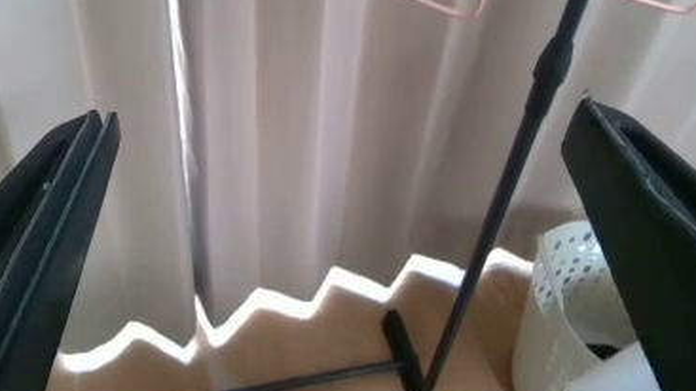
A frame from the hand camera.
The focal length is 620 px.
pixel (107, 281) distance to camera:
1.15 m
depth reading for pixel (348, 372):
1.29 m
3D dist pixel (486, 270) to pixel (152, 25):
1.04 m
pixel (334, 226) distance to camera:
1.29 m
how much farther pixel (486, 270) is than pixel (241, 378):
0.27 m
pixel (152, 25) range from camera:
0.78 m
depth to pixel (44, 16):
0.73 m
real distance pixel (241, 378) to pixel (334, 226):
0.36 m
